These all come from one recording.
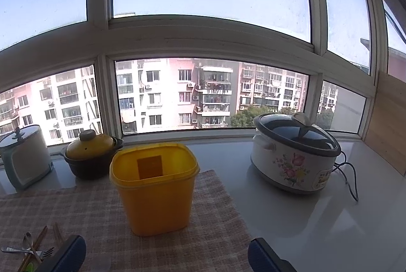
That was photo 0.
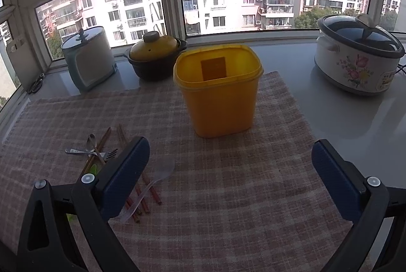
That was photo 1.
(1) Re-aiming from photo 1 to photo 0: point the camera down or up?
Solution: up
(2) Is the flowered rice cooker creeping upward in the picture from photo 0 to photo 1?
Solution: yes
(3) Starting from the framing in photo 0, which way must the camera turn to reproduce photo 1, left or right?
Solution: left
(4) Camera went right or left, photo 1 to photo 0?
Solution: right
